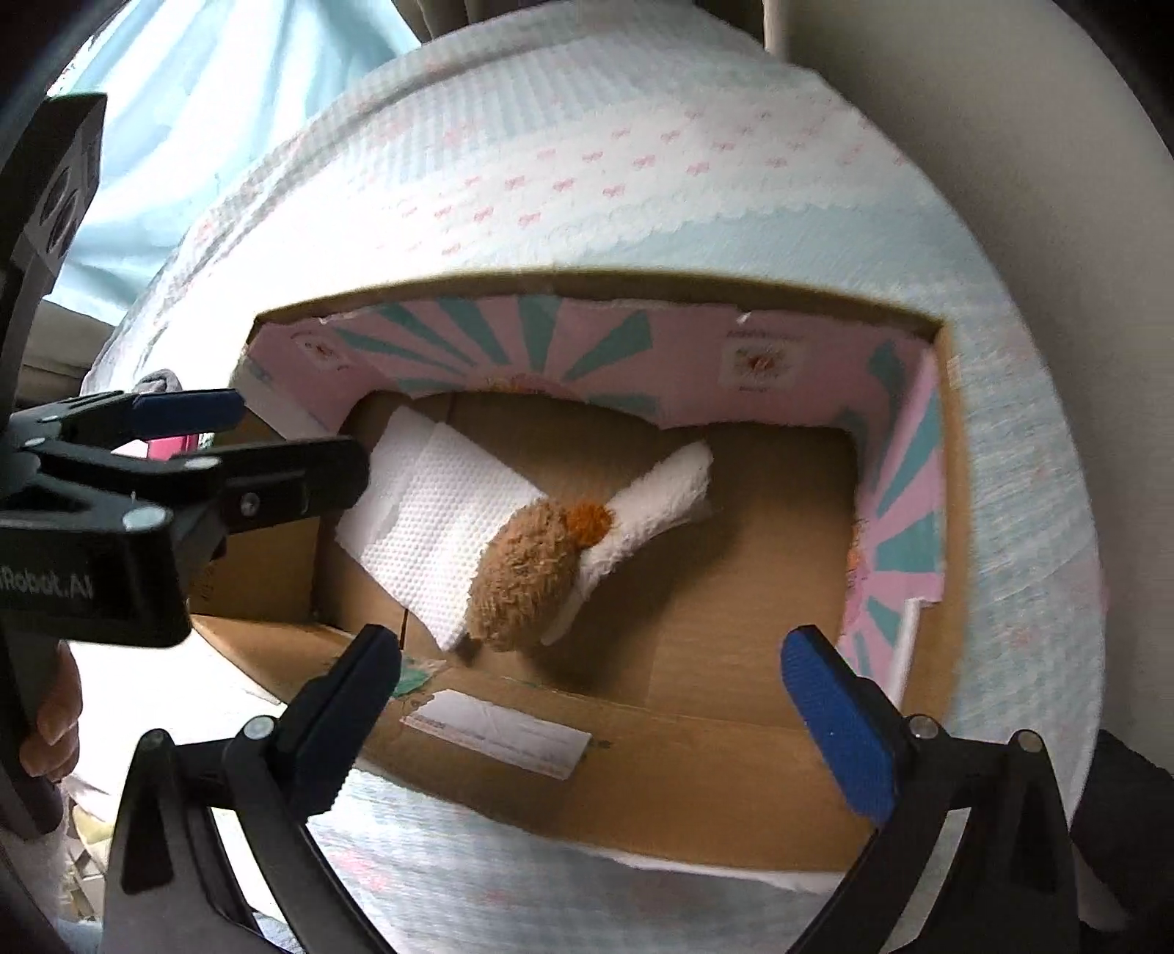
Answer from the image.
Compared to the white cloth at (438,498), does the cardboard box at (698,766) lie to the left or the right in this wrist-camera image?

Right.

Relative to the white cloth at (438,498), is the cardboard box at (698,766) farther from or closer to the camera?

Closer.

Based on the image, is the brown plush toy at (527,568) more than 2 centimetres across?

Yes.

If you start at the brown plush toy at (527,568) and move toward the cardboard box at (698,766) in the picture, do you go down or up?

Down.

